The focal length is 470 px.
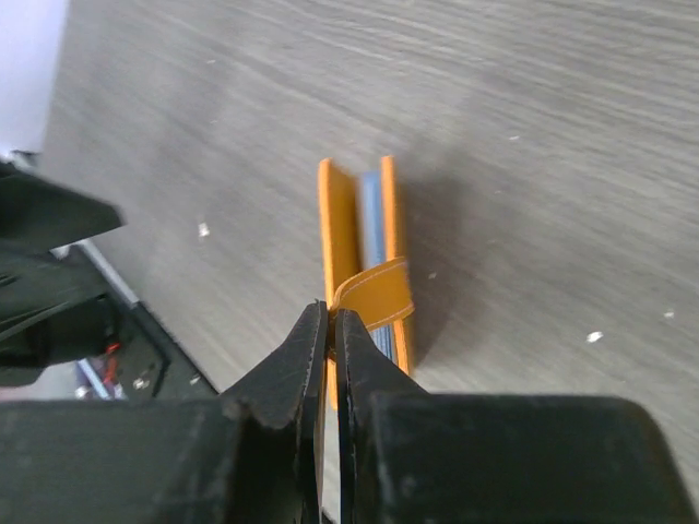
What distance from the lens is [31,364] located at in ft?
1.188

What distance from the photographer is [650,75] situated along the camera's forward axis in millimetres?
189

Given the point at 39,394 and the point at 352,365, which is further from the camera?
the point at 39,394

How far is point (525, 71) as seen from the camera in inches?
8.53

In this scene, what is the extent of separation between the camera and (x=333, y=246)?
7.97 inches

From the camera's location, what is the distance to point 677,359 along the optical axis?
18.7cm

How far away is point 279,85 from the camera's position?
0.310 meters

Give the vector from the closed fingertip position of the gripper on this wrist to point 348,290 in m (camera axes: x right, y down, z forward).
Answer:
(0.006, -0.008, 0.002)

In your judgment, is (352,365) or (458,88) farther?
(458,88)

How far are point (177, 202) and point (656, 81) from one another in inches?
12.97

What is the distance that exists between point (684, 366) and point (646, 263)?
0.138ft

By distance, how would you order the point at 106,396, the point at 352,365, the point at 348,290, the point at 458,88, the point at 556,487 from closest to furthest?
the point at 556,487 → the point at 352,365 → the point at 348,290 → the point at 458,88 → the point at 106,396

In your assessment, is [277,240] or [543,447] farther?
[277,240]

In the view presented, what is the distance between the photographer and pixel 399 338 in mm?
229

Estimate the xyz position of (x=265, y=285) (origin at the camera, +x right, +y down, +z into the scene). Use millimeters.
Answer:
(-58, 16, 326)

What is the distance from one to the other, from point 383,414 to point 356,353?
0.068 meters

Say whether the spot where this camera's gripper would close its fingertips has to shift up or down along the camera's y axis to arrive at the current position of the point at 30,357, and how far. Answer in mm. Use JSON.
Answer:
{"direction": "down", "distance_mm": 57}

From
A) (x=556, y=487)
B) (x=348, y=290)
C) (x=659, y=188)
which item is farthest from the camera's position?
(x=659, y=188)

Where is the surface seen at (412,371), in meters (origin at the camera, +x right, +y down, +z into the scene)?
(0.034, 0.060, 0.258)

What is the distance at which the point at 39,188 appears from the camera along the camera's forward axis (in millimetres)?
262

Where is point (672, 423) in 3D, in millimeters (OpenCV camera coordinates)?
(129, 64, 189)

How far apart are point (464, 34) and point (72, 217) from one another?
0.788 ft

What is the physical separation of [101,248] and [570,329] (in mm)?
434

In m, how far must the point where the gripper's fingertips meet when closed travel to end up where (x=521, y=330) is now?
0.115

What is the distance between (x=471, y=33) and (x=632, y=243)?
0.124m

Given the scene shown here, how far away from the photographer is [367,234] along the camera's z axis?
22.8 centimetres

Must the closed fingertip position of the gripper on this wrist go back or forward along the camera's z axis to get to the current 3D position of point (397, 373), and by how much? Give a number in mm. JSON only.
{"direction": "back", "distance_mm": 58}
